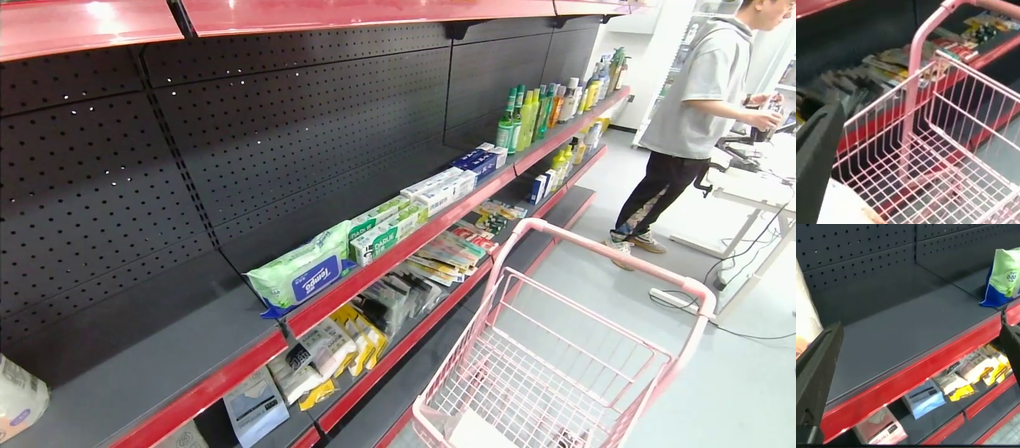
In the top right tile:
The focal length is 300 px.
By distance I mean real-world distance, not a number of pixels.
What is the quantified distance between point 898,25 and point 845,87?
363mm

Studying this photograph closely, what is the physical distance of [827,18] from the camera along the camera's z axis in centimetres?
100.7

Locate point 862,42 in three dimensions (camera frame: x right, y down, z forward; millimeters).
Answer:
(-164, -253, 1123)

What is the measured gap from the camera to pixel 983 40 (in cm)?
116.8

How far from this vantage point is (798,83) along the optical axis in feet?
3.434

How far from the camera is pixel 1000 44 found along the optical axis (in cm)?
116.4

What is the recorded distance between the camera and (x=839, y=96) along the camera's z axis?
95.4cm

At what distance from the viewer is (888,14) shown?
1131mm

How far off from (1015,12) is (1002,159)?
0.995 metres

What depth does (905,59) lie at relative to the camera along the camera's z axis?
3.629ft

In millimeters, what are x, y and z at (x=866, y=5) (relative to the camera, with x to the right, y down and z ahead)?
(-143, -368, 1064)

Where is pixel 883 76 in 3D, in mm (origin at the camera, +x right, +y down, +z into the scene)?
(-82, -120, 1044)

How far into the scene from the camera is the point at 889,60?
43.82 inches

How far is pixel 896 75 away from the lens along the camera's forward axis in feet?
3.421
